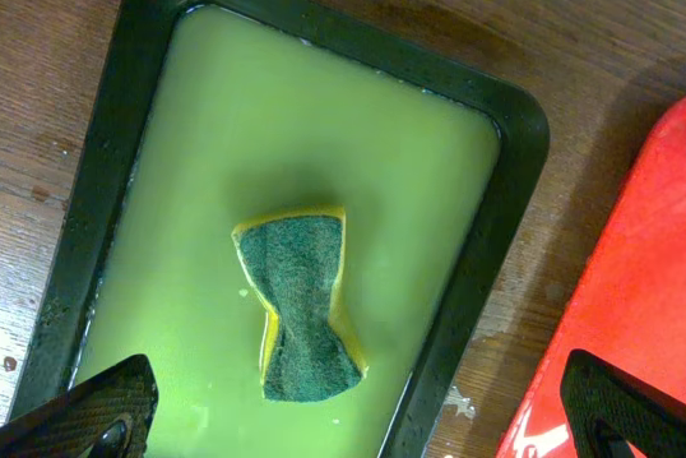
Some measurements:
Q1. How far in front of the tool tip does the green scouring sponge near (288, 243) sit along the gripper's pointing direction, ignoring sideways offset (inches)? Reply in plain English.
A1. 3.9 in in the pointing direction.

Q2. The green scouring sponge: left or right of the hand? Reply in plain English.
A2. Left!

